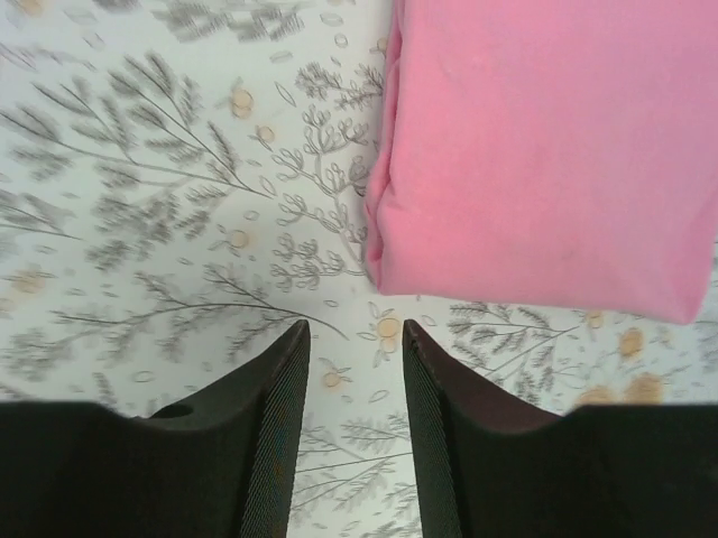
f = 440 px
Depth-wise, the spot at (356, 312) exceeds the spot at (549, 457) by 199 mm.
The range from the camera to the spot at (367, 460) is 248 mm.
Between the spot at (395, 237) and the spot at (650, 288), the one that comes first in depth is the spot at (395, 237).
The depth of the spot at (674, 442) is 32 mm.
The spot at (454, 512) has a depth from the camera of 68 mm.
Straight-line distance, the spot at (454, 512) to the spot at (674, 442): 45 mm.
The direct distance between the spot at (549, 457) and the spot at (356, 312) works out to 200 mm.
